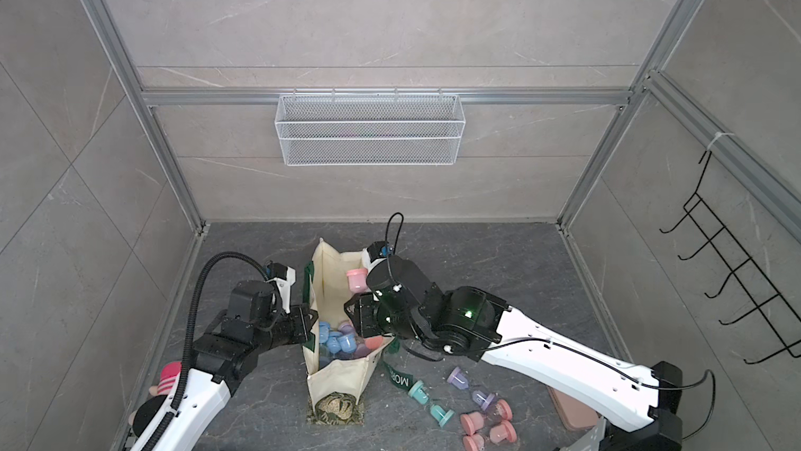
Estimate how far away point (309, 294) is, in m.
0.82
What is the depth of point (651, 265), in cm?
92.3
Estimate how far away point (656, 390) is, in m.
0.42
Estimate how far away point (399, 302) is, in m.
0.50
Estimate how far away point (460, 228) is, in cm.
122.1
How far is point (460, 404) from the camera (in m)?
0.87
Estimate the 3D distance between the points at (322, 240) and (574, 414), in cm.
66.6
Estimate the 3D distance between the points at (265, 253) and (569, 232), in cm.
98.7
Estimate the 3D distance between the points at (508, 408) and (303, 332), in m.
0.48
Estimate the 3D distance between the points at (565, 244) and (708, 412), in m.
0.79
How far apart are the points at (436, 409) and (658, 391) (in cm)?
48.7
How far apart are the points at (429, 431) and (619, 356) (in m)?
0.56
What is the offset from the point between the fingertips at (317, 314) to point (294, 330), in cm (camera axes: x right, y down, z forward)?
-2.8, 1.2, -9.9
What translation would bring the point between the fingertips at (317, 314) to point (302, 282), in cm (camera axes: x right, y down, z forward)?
-4.1, -6.0, 7.6
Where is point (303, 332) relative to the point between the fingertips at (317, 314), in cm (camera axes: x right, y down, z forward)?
-1.0, 1.5, -10.8
